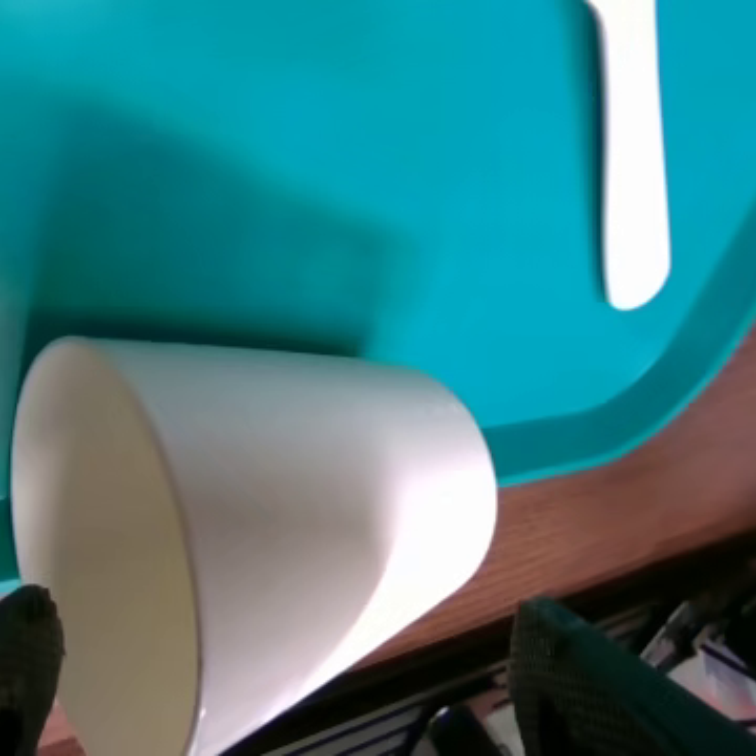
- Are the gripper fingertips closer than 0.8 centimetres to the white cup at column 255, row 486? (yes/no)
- no
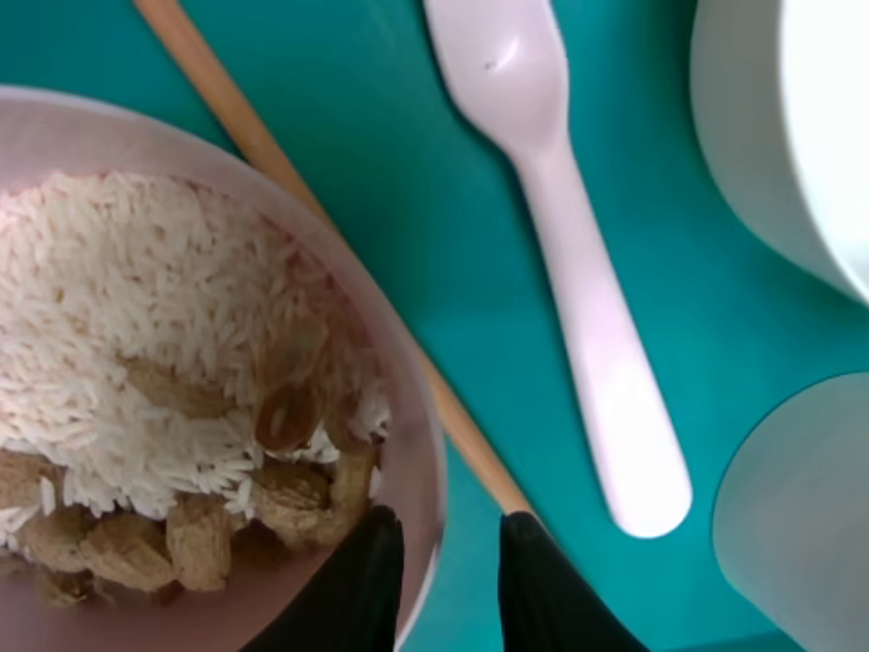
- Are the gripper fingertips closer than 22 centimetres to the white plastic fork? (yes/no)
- yes
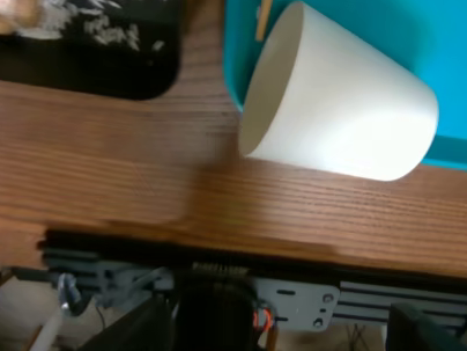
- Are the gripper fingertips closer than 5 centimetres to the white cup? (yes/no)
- no
